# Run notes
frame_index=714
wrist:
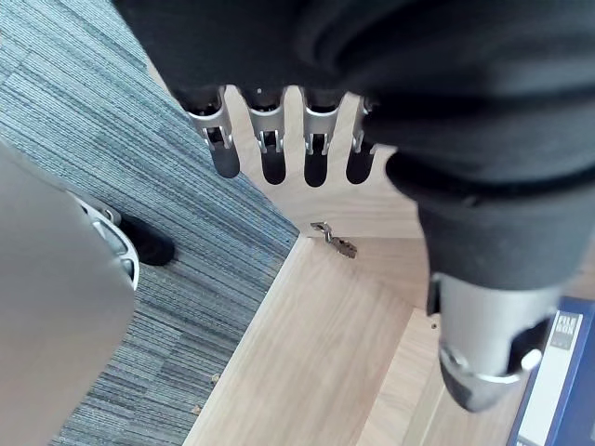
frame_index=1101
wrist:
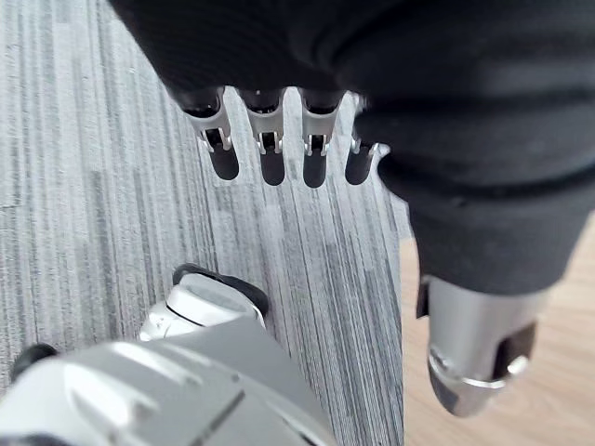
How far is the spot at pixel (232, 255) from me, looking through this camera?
about 56.0 centimeters
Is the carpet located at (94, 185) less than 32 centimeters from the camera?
no
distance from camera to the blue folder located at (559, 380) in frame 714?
about 26.2 centimeters
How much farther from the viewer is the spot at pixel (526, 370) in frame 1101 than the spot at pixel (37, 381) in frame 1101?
about 18.0 centimeters
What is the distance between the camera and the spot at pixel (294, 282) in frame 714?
about 58.5 centimeters
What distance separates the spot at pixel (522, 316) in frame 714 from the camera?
about 4.9 centimeters
